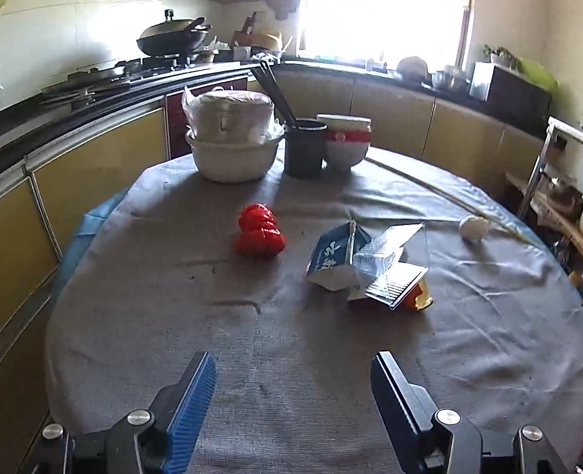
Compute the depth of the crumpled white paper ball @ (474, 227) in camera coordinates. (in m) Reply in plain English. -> The crumpled white paper ball @ (474, 227) lies at roughly 0.453m from the camera.
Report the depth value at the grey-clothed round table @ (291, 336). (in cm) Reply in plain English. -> The depth of the grey-clothed round table @ (291, 336) is 28.5cm.
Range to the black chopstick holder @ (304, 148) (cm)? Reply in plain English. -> The camera is separated from the black chopstick holder @ (304, 148) by 56.3cm.
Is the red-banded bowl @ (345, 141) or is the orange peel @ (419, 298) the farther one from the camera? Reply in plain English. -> Ranking the red-banded bowl @ (345, 141) and the orange peel @ (419, 298) by depth, the farther comes out as the red-banded bowl.
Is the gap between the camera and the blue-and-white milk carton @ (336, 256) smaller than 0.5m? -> Yes.
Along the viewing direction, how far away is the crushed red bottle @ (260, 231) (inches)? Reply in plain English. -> The range from the camera to the crushed red bottle @ (260, 231) is 14.4in.
